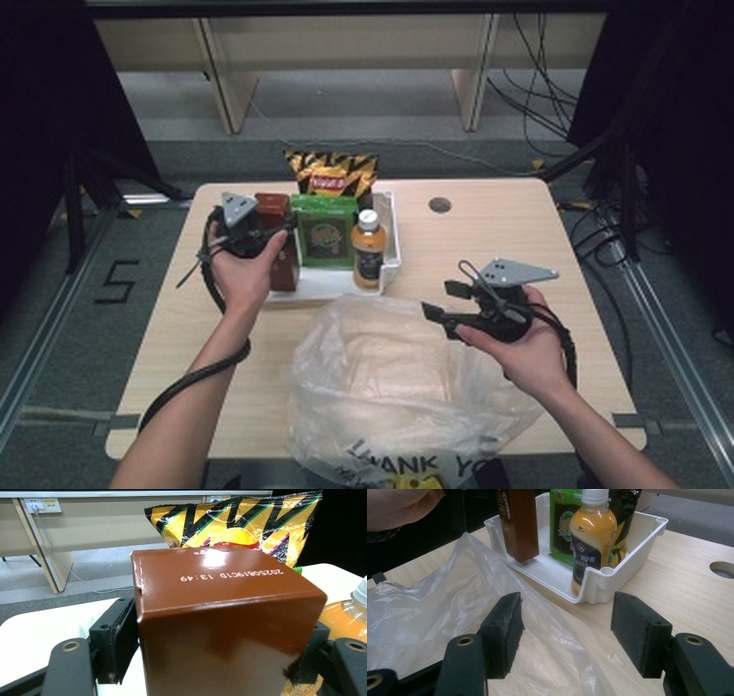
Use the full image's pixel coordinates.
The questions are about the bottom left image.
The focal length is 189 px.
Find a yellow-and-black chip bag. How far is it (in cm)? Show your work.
Position in the image: (242, 522)
Edge pixels: (165, 539), (310, 528)
Size in the image = √((310 − 165)² + (539 − 528)²) = 145 px
Actual size ≈ 15.4 cm
Distance = focal length × actual size ÷ size in the image = 189 × 15.4 ÷ 145 = 20.1 cm
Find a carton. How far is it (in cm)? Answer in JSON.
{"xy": [225, 622], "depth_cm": 5.5}
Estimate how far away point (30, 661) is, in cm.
26.1
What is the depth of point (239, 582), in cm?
6.2
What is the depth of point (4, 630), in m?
0.31
